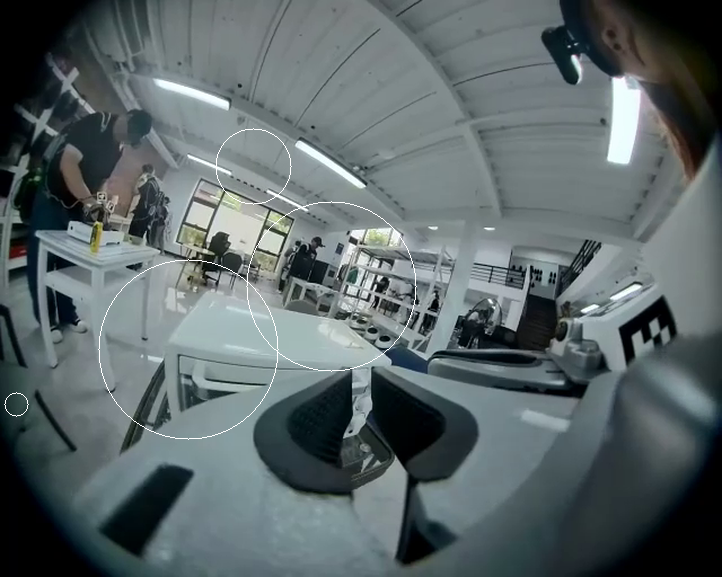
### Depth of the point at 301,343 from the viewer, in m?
Around 0.31 meters

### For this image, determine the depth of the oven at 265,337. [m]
Around 0.27 meters

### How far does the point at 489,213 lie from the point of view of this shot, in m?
Around 2.20 meters

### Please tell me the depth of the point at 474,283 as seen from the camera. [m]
Around 7.00 meters

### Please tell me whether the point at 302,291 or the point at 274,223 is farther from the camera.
The point at 274,223

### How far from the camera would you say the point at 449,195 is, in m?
Around 2.40 meters

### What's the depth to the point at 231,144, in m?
Around 2.35 meters

